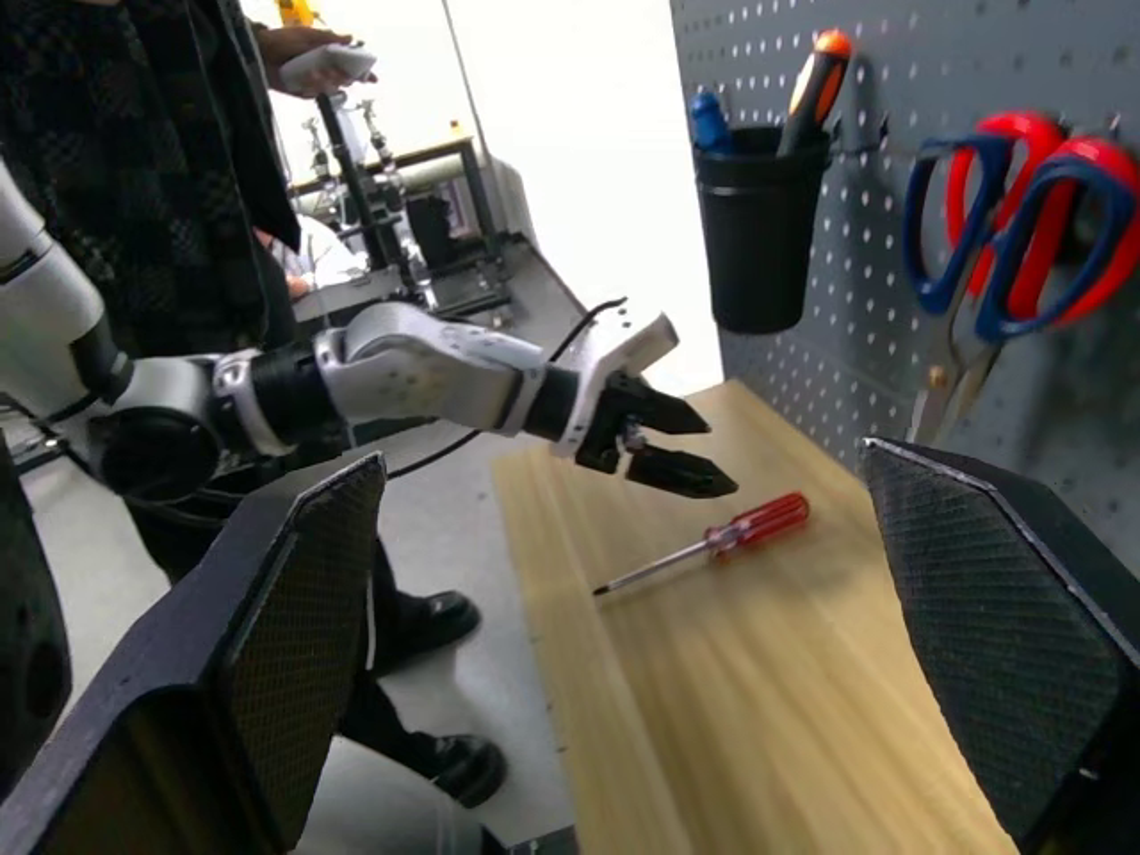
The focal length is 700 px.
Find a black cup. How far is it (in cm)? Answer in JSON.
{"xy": [757, 195], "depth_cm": 41.2}
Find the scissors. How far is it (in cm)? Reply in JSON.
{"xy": [1007, 239], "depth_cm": 28.0}
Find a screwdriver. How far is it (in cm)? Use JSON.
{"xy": [786, 512], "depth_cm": 53.9}
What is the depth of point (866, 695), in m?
0.397
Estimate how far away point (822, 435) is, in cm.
60.7
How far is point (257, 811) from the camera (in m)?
0.064
